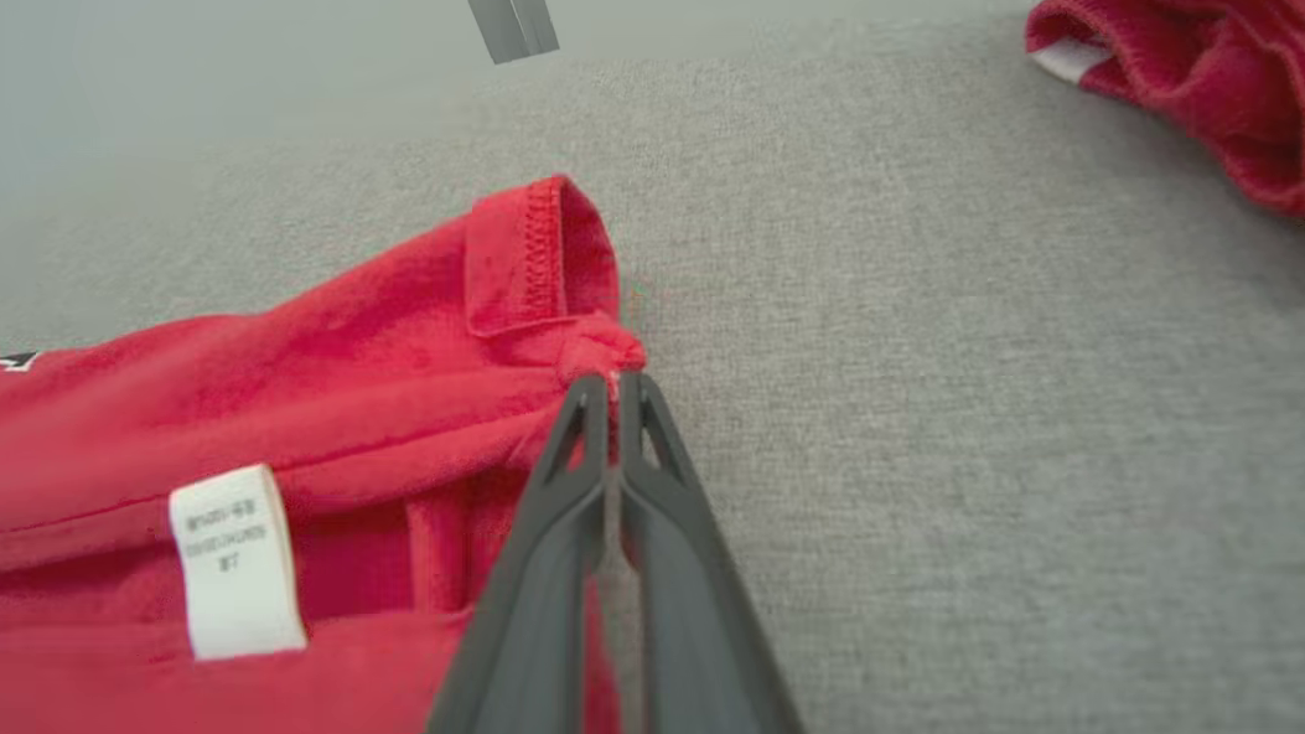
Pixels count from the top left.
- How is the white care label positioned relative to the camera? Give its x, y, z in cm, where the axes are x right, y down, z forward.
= (-6.6, 3.0, 10.9)
